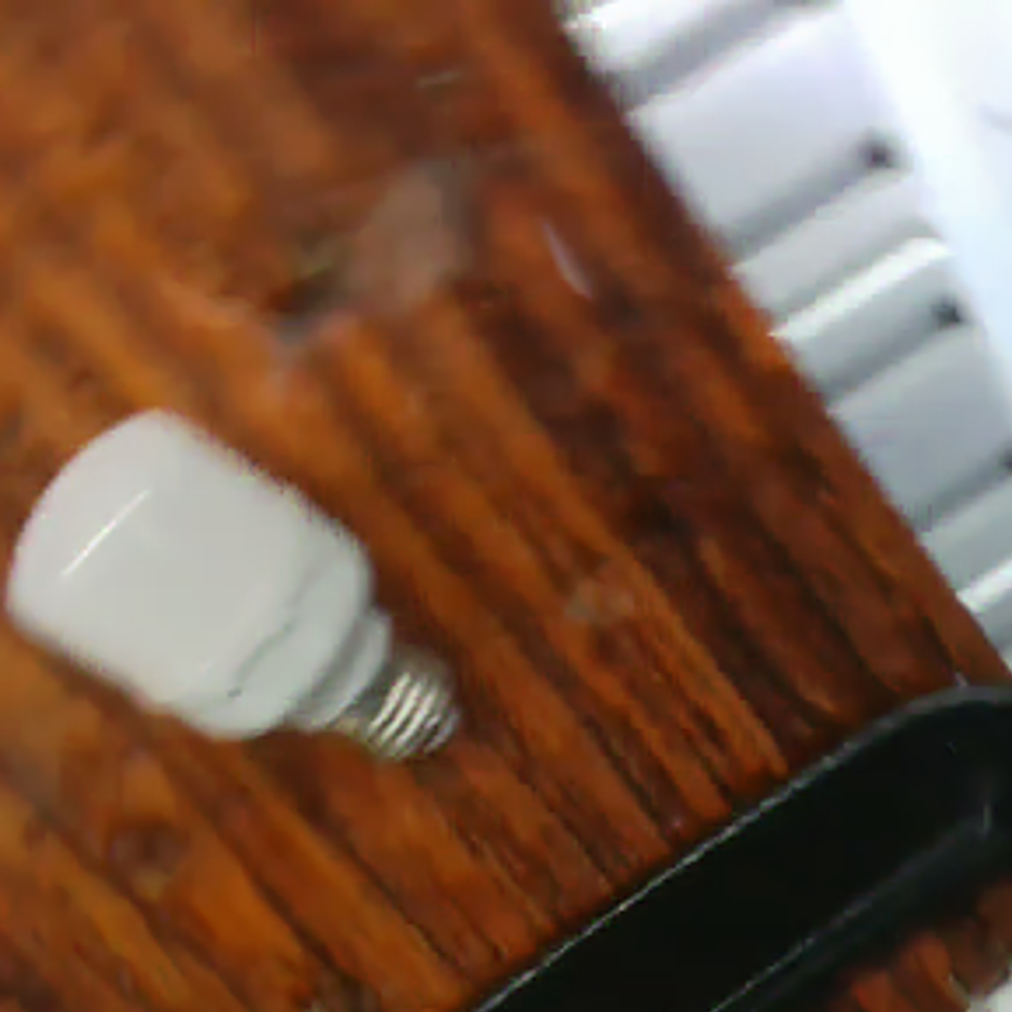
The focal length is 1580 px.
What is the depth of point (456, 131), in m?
0.335
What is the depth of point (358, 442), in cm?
34.9
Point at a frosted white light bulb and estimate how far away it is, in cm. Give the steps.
Pixel: (190, 579)
Opposite edges: (45, 491), (450, 734)
Span in the image = sqrt((450 - 45)**2 + (734 - 491)**2) = 472 px
Actual span ~ 9.8 cm
Depth = focal length * actual span / span in the image = 1580 * 9.8 / 472 = 32.8 cm
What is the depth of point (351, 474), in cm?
35.0
